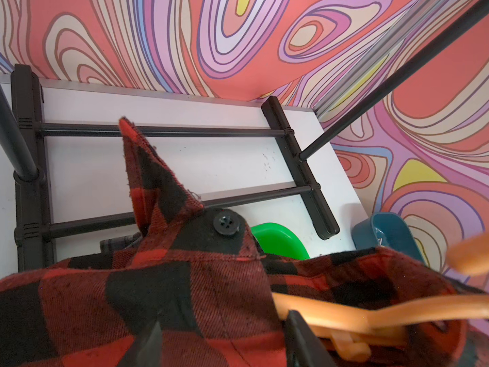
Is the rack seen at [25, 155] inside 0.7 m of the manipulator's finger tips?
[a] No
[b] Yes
[b]
